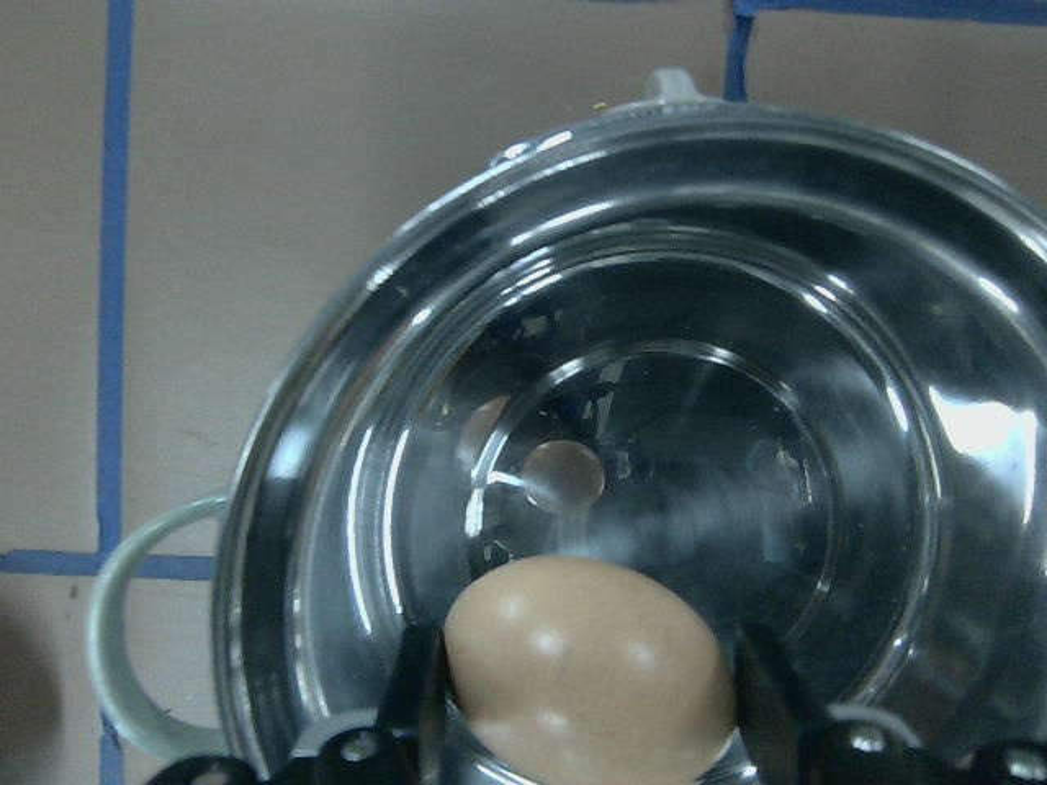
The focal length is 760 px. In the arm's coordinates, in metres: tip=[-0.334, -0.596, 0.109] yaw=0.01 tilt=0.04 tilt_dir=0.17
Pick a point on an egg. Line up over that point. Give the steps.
Egg: at (588, 661)
Going straight down, the gripper lands at: (586, 666)
Error right in the picture ~ -0.002 m
Error up in the picture ~ 0.012 m
Picture right, in the arm's axes = (cos(yaw), sin(yaw)) = (cos(0.01), sin(0.01)) = (1.000, 0.010)
Picture up, in the arm's axes = (-sin(yaw), cos(yaw)) = (-0.010, 1.000)
Move = error right * picture right + error up * picture up = -0.002 * (1.000, 0.010) + 0.012 * (-0.010, 1.000) = (-0.002, 0.012) m
Goal = tip + move = (-0.334, -0.596) + (-0.002, 0.012) = (-0.336, -0.584) m
Length of the move = sqrt((-0.002)**2 + 0.012**2) = 0.012 m
Lined up already (within 0.02 m)? 0.012 < 0.02, so yes
